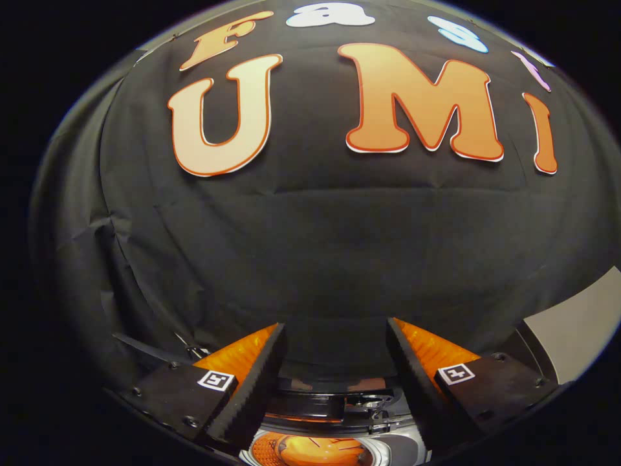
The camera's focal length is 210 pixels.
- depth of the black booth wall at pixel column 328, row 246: 42.0 centimetres
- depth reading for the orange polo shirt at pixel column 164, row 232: Not in the image
